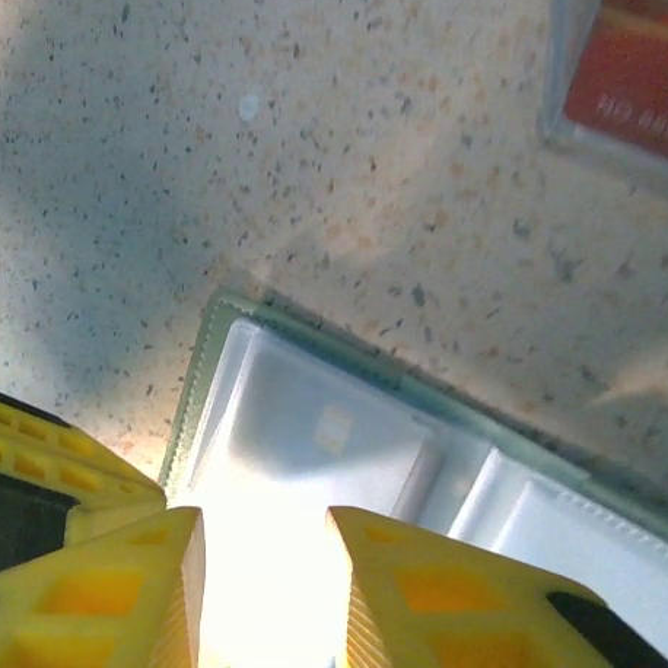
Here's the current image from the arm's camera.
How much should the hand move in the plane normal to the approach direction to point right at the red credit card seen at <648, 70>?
Move 6.3 cm right and 6.8 cm up.

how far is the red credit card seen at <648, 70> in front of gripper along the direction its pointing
Approximately 3.4 cm.

